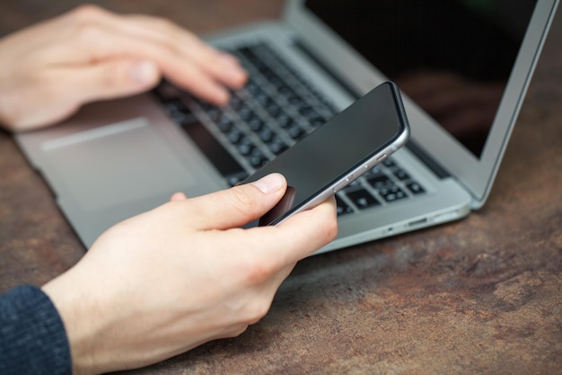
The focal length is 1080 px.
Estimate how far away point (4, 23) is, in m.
1.018
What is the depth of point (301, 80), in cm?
90.5
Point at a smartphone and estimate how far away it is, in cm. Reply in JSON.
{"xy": [338, 152], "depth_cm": 66.4}
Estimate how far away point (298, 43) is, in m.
0.956
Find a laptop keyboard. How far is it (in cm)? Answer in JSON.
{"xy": [273, 128], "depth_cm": 84.6}
